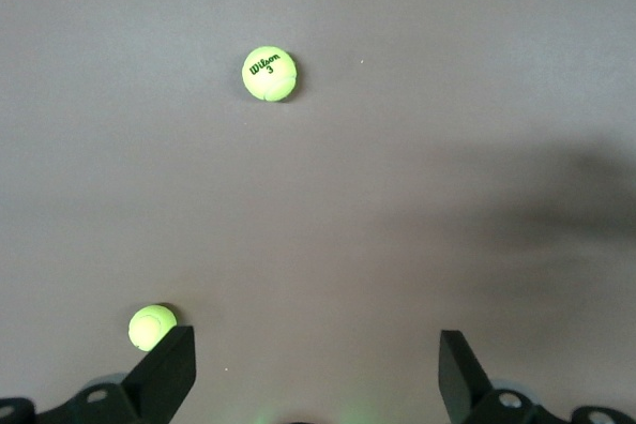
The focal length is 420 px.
For the fingertips to be even with the tennis ball at pixel column 270, row 73, the arm must advance 36.7 cm.
In the plane at right angles to the fingers, the tool must move to align with the tennis ball at pixel column 270, row 73 by 8.1 cm to the left and 18.3 cm up.
